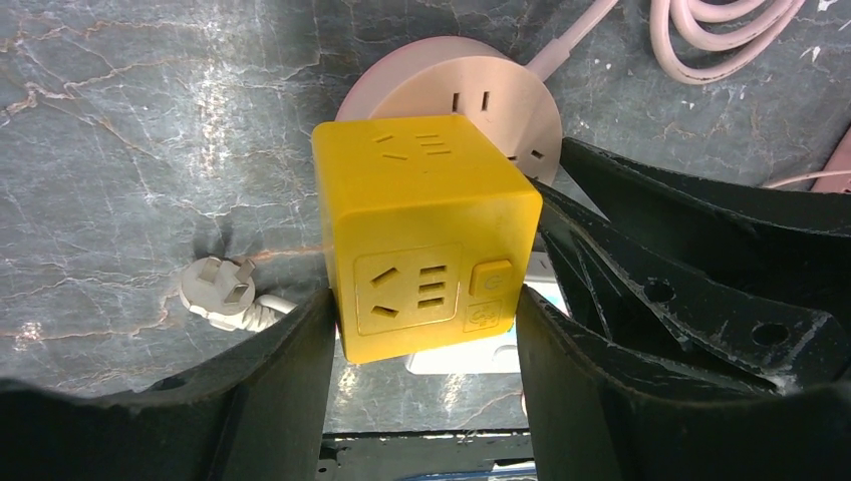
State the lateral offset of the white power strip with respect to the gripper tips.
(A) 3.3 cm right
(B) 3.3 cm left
A

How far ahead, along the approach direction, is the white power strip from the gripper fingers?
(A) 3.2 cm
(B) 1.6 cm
A

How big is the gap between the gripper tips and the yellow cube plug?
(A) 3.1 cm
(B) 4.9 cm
B

